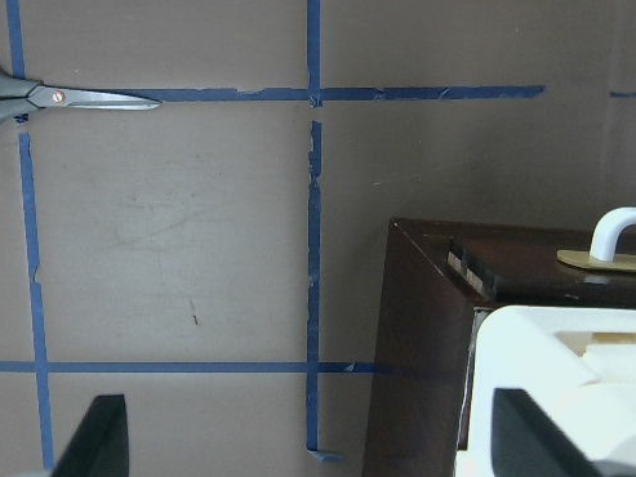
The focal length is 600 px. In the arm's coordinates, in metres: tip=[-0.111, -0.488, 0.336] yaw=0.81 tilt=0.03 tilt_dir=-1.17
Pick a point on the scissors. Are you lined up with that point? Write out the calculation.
Scissors: at (1, 96)
Spot straight below the gripper: (281, 206)
Error right in the picture ≈ -0.223 m
Error up in the picture ≈ 0.096 m
Picture right, in the arm's axes = (cos(yaw), sin(yaw)) = (cos(0.81), sin(0.81)) = (0.689, 0.724)
Picture up, in the arm's axes = (-sin(yaw), cos(yaw)) = (-0.724, 0.689)
Move = error right × picture right + error up × picture up = -0.223 × (0.689, 0.724) + 0.096 × (-0.724, 0.689) = (-0.223, -0.095) m
Target = tip + move = (-0.111, -0.488) + (-0.223, -0.095) = (-0.334, -0.583) m
Distance to move = √((-0.223)² + (-0.095)²) = 0.242 m
Lined up (within 0.02 m)? 0.242 ≥ 0.02, so no
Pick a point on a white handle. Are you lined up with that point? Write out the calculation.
White handle: at (618, 218)
Spot straight below the gripper: (281, 206)
Error right in the picture ≈ 0.204 m
Error up in the picture ≈ 0.008 m (measured in the arm's xy plane; from this camera angle, the point appears below the landing spot)
Picture right, in the arm's axes = (cos(yaw), sin(yaw)) = (cos(0.81), sin(0.81)) = (0.689, 0.724)
Picture up, in the arm's axes = (-sin(yaw), cos(yaw)) = (-0.724, 0.689)
Move = error right × picture right + error up × picture up = 0.204 × (0.689, 0.724) + 0.008 × (-0.724, 0.689) = (0.135, 0.153) m
Target = tip + move = (-0.111, -0.488) + (0.135, 0.153) = (0.024, -0.335) m
Distance to move = √(0.135² + 0.153²) = 0.204 m
Lined up (within 0.02 m)? 0.204 ≥ 0.02, so no
